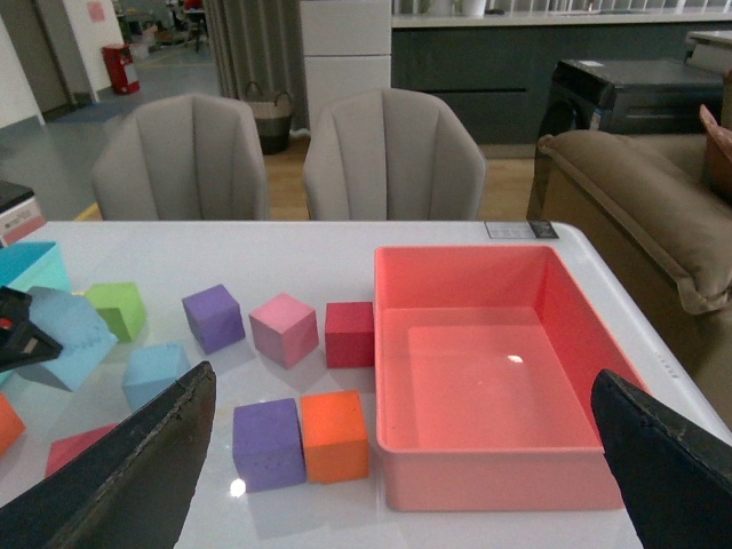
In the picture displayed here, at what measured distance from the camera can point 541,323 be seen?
64.4cm

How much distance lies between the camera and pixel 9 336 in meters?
0.357

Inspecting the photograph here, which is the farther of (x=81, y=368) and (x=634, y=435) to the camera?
(x=81, y=368)

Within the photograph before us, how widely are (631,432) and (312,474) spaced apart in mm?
396

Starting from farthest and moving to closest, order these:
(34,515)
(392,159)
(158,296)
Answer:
(392,159), (158,296), (34,515)

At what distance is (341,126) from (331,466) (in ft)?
2.710

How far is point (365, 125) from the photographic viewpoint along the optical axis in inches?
42.02

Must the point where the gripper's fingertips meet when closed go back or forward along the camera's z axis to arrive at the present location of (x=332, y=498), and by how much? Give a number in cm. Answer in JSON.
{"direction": "forward", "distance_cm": 33.5}

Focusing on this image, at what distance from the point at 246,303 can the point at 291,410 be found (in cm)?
29.4

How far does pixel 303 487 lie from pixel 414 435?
12.7cm

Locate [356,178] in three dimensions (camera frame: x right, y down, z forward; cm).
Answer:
(-2.5, -24.3, 109.9)

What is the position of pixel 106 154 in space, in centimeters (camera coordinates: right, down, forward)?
(-65.1, -31.3, 113.2)

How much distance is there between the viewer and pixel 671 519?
7.7cm

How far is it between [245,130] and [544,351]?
2.772 feet

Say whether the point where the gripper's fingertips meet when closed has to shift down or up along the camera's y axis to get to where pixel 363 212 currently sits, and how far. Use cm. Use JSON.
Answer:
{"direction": "up", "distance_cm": 19.1}

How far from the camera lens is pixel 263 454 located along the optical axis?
1.345 ft

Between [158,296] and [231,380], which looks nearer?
[231,380]

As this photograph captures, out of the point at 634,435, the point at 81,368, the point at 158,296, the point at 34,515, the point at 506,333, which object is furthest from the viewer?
the point at 158,296

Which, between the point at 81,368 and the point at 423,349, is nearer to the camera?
the point at 81,368

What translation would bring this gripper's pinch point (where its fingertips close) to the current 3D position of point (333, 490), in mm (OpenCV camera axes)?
(-40, 183, 342)

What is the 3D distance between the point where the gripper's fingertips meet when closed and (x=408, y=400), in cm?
44.7

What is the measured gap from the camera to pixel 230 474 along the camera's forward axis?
0.457 m

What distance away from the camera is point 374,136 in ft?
3.538

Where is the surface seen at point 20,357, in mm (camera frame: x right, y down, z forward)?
(-281, 63, 365)

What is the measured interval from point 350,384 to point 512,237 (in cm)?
48.9

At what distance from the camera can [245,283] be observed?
75.2cm

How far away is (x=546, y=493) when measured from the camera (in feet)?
1.308
